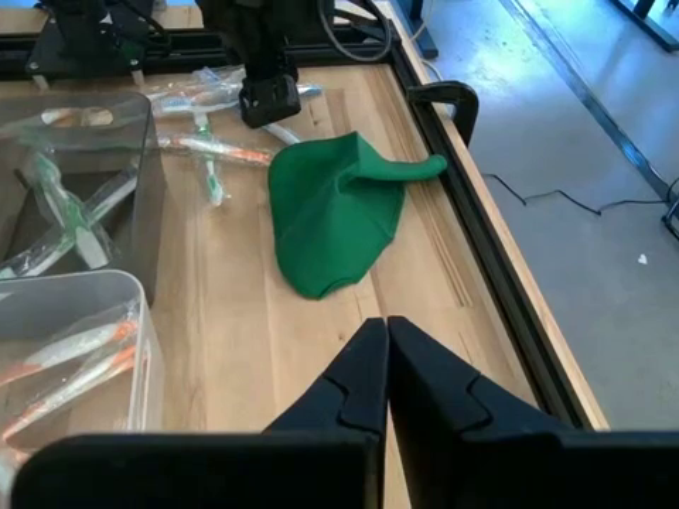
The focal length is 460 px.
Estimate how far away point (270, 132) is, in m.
0.493
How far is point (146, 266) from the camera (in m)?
0.361
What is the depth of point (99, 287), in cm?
28.3
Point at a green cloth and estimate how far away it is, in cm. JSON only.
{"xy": [337, 190], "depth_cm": 37.2}
